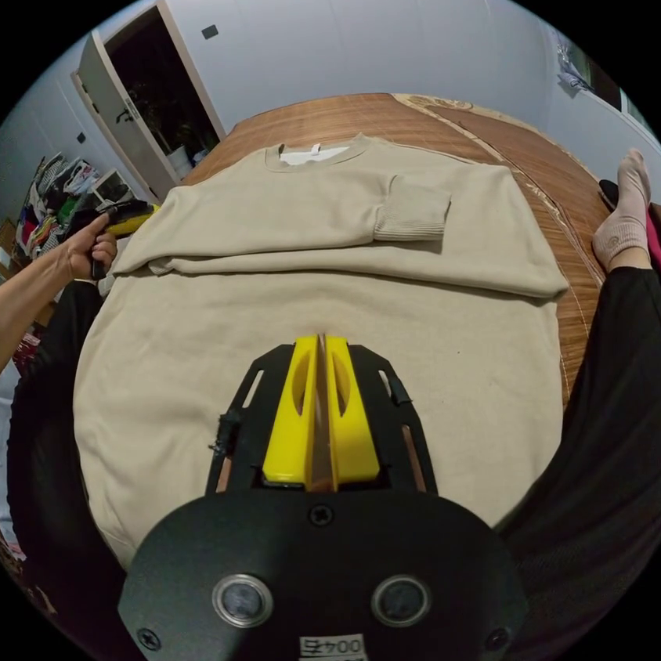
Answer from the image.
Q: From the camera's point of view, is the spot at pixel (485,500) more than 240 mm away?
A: No
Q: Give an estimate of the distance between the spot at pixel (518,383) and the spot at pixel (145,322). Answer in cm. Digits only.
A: 41.0
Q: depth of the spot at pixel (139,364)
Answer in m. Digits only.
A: 0.199
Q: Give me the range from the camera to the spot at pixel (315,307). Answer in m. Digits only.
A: 0.190
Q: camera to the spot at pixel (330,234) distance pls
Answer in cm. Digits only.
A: 21.3
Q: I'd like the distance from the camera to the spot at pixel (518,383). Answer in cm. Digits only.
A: 13.5
